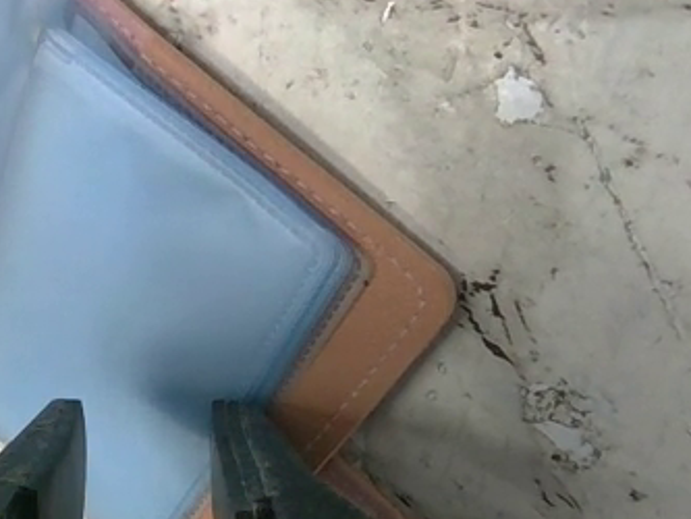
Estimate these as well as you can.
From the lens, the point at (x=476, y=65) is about 11.2 centimeters away.
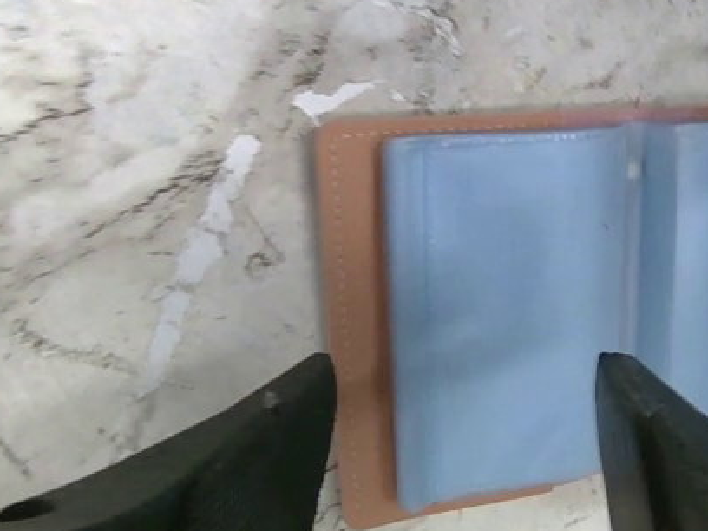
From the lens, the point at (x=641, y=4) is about 18.1 centimeters away.
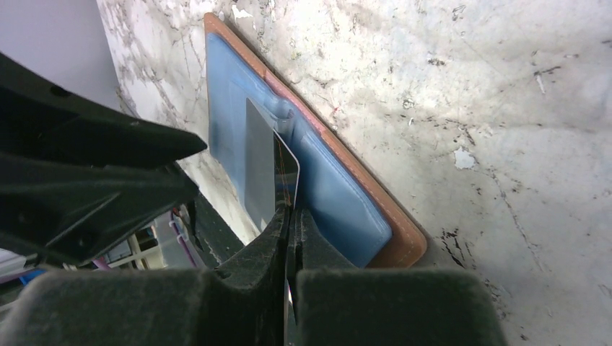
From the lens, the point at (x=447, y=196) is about 9.3 centimeters away.
